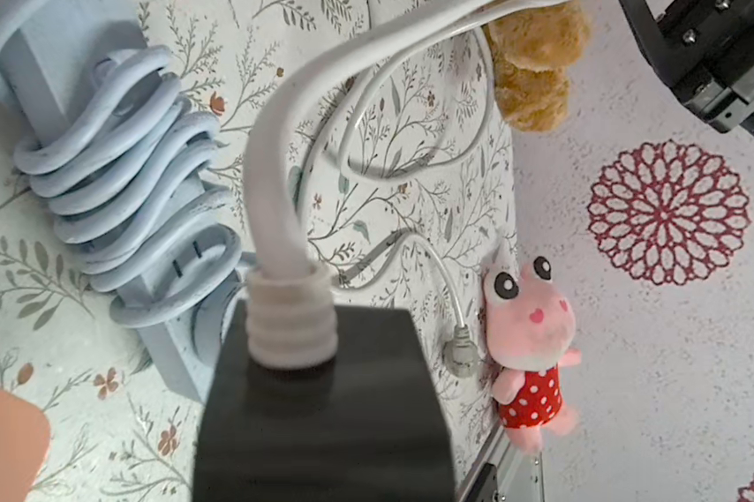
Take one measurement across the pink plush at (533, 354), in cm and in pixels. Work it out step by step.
True size ≈ 17.8 cm
Endpoints: (524, 267), (542, 427)
Size in the image = sqrt((542 - 524)^2 + (427 - 267)^2) = 161 px
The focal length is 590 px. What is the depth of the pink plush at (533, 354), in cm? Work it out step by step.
Distance = focal length * true size / size in the image = 590 * 17.8 / 161 = 65.2 cm
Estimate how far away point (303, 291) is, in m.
0.083
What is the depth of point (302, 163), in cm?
34.6
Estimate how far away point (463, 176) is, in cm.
54.2
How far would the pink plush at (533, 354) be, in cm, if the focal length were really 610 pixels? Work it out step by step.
Distance = focal length * true size / size in the image = 610 * 17.8 / 161 = 67.4 cm
